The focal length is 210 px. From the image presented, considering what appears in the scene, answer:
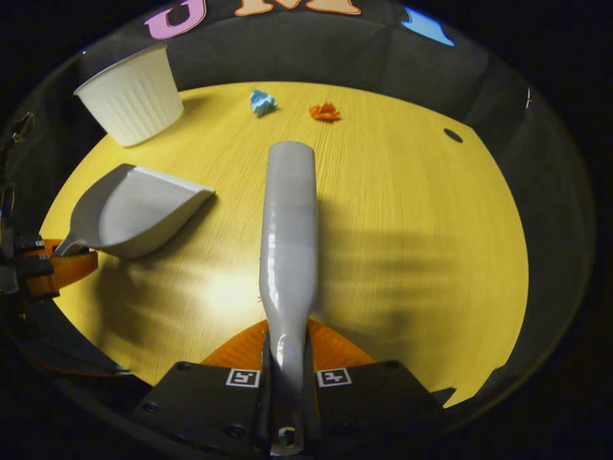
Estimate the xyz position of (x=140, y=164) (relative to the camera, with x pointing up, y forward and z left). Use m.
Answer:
(0.152, 0.284, 0.323)

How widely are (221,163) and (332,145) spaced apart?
18.2 cm

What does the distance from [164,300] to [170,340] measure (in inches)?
2.14

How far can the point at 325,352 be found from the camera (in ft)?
0.300

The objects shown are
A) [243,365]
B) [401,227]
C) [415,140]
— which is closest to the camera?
[243,365]

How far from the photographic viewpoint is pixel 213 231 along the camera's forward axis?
0.225 m

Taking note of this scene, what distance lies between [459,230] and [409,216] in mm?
99

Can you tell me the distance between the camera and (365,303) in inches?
7.87

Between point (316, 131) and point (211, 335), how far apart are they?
37.9 cm

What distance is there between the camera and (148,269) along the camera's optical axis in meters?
0.192

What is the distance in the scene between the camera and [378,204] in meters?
0.259

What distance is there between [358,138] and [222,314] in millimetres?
365

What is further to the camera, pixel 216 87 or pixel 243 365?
pixel 216 87

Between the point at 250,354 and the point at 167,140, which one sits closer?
the point at 250,354

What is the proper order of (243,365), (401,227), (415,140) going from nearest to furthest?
(243,365), (401,227), (415,140)

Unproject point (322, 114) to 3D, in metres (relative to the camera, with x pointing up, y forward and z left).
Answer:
(0.258, 0.343, -0.038)

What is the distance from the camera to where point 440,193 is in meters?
0.280

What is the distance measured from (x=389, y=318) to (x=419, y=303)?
0.045 meters

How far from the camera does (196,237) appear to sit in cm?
22.0

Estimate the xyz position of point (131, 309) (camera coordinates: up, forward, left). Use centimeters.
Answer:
(-11.3, 16.6, 21.6)

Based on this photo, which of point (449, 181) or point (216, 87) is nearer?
point (449, 181)

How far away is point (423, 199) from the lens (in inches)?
10.64

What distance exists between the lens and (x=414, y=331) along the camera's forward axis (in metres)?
0.185
